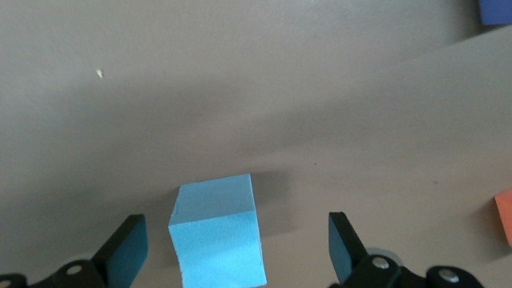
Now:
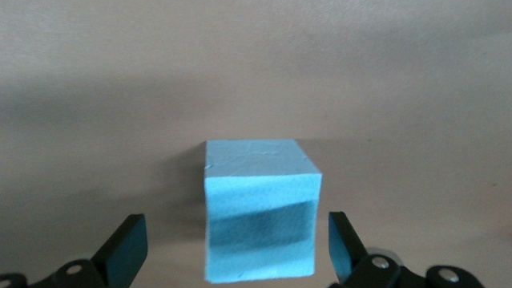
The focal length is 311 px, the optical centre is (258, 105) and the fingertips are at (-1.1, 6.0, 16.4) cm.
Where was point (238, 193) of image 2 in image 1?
[194, 234]
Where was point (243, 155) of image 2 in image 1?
[203, 198]
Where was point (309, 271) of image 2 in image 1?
[263, 282]
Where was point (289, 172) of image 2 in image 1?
[232, 211]
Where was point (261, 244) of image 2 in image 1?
[219, 267]
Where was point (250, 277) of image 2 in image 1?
out of view
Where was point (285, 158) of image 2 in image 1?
[234, 197]
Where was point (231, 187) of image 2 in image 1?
[188, 230]
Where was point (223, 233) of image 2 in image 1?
[191, 262]
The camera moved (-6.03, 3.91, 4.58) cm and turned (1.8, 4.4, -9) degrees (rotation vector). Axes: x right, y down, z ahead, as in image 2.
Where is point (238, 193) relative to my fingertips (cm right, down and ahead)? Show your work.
Match in image 1: (194, 234)
Lens distortion: small
Corrected for the turn = (194, 234) rotated by (-1.8, -4.4, 9) degrees = (147, 235)
Disparity in x = 147 - 238 = -91 px
Pixels from centre = 147 - 258 = -111 px
Depth = (focal length * move right - pixels from centre * move ahead) / disparity = (311 * (-6.03) - (-111) * 4.58) / (-91) = (-1875.33 - (-508.38)) / (-91) = -1366.95 / (-91) = 15.0 cm
Right of the camera = (x - centre x) * depth / focal length = (238 - 258) * 15.0 / 311 = -1.0 cm
Down from the camera = (y - centre y) * depth / focal length = (193 - 105) * 15.0 / 311 = 4.2 cm
From the fingertips = (right, down, depth) - fingertips = (-1.0, 4.2, 15.0) - (-1.1, 6.0, 16.4) = (0.1, -1.8, -1.4) cm
Is that point where the fingertips would close? no
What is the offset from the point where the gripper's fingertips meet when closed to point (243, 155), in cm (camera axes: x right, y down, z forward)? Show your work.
Match in image 1: (203, 198)
Lens distortion: small
Corrected for the turn = (203, 198) rotated by (-1.8, -4.4, 9) degrees = (162, 199)
Disparity in x = 162 - 243 = -81 px
Pixels from centre = 162 - 258 = -96 px
Depth = (focal length * move right - pixels from centre * move ahead) / disparity = (311 * (-6.03) - (-96) * 4.58) / (-81) = (-1875.33 - (-439.68)) / (-81) = -1435.65 / (-81) = 17.7 cm
Right of the camera = (x - centre x) * depth / focal length = (243 - 258) * 17.7 / 311 = -0.9 cm
Down from the camera = (y - centre y) * depth / focal length = (155 - 105) * 17.7 / 311 = 2.8 cm
From the fingertips = (right, down, depth) - fingertips = (-0.9, 2.8, 17.7) - (-1.1, 6.0, 16.4) = (0.2, -3.2, 1.3) cm
Is that point where the fingertips would close? no
